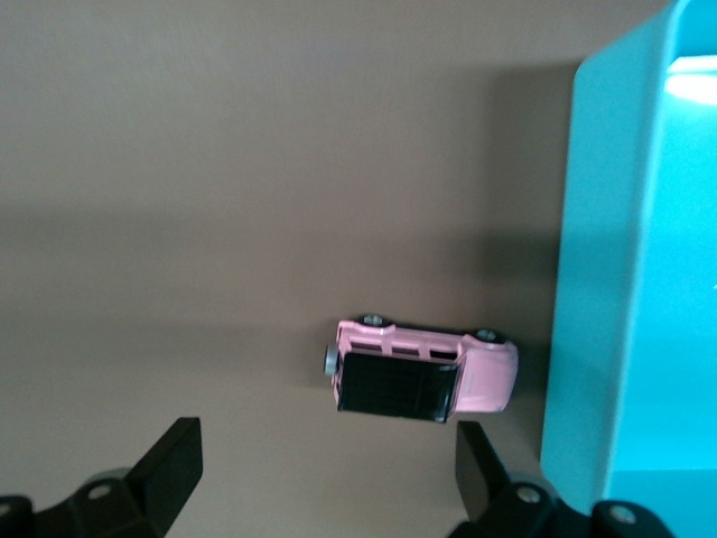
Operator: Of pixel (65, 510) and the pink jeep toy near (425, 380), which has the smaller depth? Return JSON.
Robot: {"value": "pixel (65, 510)"}
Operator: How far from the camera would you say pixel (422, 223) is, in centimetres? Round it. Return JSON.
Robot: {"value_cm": 28}
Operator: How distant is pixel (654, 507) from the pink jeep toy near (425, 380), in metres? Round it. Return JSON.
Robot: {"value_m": 0.20}
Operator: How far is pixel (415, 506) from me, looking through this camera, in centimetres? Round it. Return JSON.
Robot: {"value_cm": 35}
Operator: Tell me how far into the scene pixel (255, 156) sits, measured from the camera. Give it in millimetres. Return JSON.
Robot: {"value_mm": 273}
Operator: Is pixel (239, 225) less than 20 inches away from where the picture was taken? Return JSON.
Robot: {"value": true}
